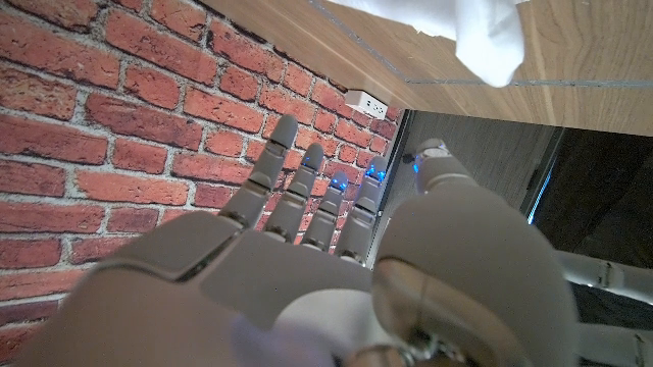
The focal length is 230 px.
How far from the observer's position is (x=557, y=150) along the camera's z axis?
51.83 inches

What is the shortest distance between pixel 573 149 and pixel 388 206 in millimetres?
1233

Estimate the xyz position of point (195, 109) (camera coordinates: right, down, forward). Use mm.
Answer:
(-305, -171, 512)

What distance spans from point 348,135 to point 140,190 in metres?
0.619

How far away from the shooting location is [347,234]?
131 millimetres

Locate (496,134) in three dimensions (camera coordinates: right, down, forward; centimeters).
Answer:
(112.2, -35.9, 153.7)

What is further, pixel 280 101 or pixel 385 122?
pixel 385 122

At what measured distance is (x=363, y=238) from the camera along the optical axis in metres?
0.131

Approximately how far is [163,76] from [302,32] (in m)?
0.295

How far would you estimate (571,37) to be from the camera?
24.2cm

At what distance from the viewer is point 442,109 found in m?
0.630

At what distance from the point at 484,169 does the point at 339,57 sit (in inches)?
59.23

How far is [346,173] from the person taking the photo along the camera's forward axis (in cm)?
89.3

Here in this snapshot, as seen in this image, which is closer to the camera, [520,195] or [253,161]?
[253,161]

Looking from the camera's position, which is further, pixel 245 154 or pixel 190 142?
pixel 245 154

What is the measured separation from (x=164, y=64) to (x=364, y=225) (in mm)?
543

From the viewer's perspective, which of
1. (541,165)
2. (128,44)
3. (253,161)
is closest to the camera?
(128,44)

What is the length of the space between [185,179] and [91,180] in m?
0.157

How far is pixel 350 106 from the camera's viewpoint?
75.1 centimetres

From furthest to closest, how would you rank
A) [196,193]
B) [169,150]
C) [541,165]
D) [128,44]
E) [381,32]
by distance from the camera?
[541,165]
[196,193]
[169,150]
[128,44]
[381,32]

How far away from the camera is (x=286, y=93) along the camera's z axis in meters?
0.634

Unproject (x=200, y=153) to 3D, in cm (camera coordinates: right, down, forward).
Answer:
(-31.4, -8.5, 54.8)

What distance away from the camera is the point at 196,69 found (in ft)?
1.612
